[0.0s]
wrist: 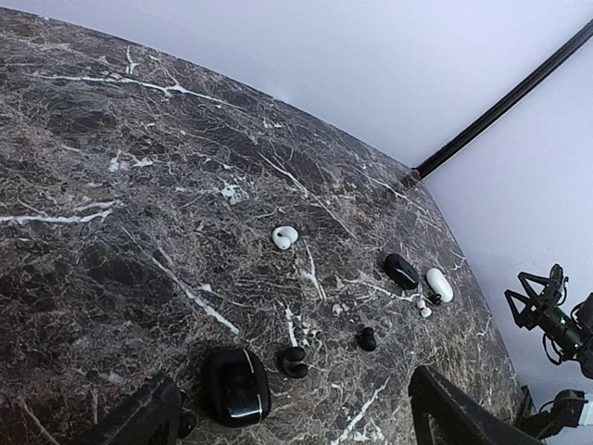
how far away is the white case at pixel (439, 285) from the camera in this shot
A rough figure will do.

about 484mm

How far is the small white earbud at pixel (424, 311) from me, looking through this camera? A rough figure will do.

about 419mm

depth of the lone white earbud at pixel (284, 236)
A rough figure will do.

about 315mm

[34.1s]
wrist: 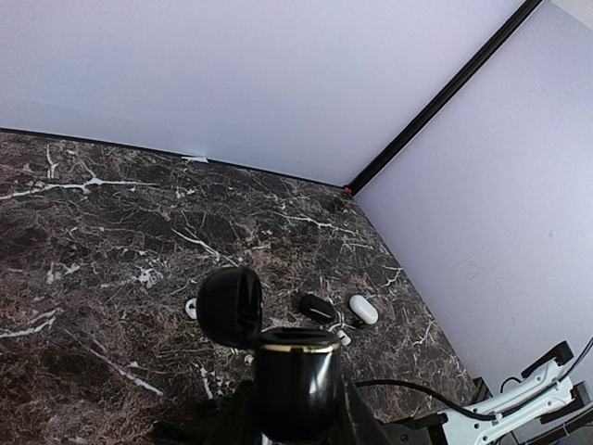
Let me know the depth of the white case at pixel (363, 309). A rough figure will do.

about 559mm

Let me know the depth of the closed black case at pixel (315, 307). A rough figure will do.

about 480mm

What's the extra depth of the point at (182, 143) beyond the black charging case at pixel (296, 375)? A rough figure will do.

about 502mm

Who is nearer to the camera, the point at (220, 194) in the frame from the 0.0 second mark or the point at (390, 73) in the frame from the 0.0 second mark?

the point at (220, 194) in the frame from the 0.0 second mark

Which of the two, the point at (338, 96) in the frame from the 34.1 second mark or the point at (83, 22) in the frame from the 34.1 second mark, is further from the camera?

the point at (338, 96) in the frame from the 34.1 second mark

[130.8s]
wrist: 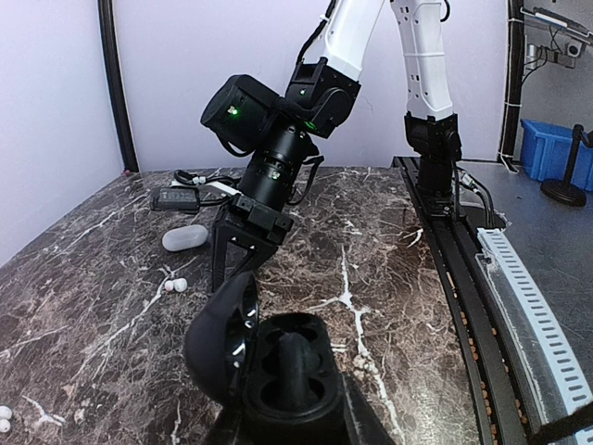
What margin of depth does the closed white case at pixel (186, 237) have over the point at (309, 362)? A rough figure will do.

about 349mm

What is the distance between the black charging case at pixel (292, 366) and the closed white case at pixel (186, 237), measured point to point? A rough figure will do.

about 384mm

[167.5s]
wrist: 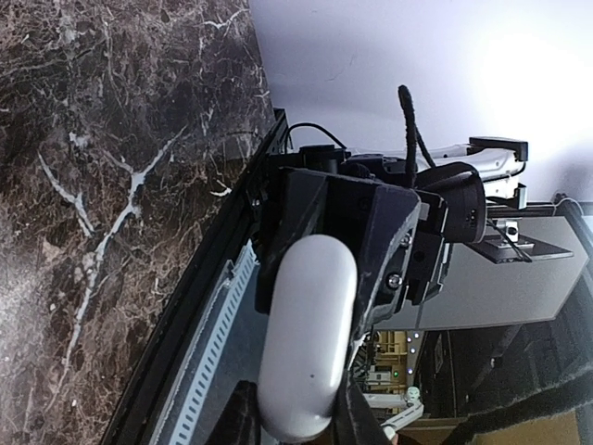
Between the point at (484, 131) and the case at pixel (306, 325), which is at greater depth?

the point at (484, 131)

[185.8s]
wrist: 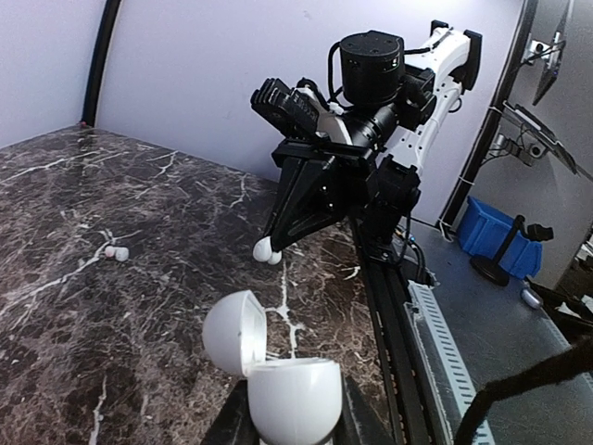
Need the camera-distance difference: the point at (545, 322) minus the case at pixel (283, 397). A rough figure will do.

about 436mm

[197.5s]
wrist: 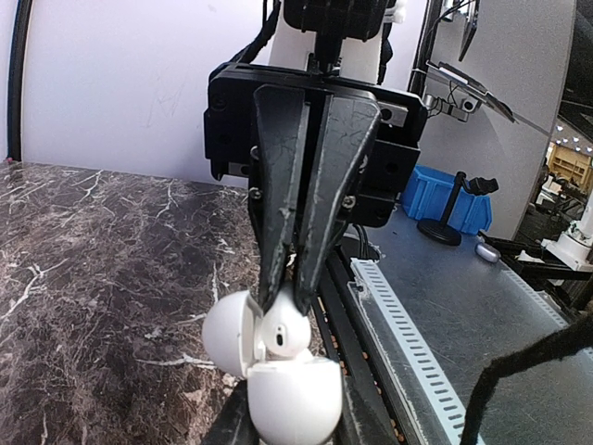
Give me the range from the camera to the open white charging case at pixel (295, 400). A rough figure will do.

about 63mm

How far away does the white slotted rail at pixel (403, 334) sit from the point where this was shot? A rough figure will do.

about 342mm

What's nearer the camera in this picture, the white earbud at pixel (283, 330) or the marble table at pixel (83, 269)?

the white earbud

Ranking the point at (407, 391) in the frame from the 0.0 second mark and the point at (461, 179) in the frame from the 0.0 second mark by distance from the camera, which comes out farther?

the point at (461, 179) in the frame from the 0.0 second mark

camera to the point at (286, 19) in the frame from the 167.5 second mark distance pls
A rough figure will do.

about 552mm

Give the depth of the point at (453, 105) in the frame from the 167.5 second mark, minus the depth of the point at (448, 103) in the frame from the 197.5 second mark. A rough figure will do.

-144mm

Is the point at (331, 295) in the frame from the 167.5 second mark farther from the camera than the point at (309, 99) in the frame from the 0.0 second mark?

no

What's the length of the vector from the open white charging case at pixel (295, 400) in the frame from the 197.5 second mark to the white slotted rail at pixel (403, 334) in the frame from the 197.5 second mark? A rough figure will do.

about 322mm

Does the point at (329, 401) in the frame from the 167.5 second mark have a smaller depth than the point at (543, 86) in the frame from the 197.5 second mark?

yes

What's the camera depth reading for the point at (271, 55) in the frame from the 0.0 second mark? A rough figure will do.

about 475mm

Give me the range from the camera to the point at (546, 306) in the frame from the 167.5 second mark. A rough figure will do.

about 1166mm

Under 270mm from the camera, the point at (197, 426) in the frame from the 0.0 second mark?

yes

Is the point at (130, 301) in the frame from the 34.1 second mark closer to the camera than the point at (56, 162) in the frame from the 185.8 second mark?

yes

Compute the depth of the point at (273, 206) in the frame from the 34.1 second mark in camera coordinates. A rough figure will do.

about 641mm

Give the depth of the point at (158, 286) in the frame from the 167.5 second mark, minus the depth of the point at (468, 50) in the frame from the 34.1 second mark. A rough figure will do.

-447mm

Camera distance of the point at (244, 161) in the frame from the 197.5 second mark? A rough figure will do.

about 158mm

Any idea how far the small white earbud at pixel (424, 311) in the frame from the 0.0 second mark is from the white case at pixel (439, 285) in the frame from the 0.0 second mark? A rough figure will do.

about 89mm

